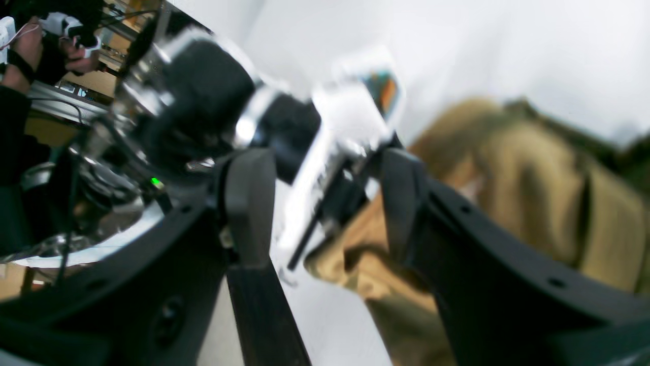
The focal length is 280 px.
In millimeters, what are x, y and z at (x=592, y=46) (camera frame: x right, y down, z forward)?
(187, -96, 192)

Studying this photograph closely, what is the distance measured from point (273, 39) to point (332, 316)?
48.6cm

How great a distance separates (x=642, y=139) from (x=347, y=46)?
0.309 m

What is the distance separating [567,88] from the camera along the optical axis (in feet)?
0.641

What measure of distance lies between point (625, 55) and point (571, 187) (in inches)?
3.88

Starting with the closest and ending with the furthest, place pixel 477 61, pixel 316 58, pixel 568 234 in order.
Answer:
1. pixel 568 234
2. pixel 477 61
3. pixel 316 58

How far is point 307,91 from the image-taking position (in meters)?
0.411

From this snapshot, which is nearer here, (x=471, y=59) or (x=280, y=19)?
(x=471, y=59)

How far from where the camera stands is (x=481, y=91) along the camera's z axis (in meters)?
0.236

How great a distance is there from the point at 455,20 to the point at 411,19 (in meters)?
0.056

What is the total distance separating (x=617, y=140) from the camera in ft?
0.562

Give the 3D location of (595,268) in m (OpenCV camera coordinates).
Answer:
(0.152, 0.048, 0.155)

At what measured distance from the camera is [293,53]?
0.464 m

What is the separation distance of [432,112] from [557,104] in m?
0.093

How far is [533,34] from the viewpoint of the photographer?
0.219m

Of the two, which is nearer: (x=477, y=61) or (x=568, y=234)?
(x=568, y=234)

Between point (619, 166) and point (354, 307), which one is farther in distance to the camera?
point (354, 307)

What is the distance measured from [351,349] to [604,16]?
1.086 feet

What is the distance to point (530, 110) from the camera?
20.3 centimetres

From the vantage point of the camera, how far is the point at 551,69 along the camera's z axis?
20.5 centimetres

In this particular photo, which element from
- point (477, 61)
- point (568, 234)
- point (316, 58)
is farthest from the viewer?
point (316, 58)

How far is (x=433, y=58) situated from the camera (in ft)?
0.910

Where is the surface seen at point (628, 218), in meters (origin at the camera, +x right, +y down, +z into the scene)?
(0.170, 0.020, 0.153)
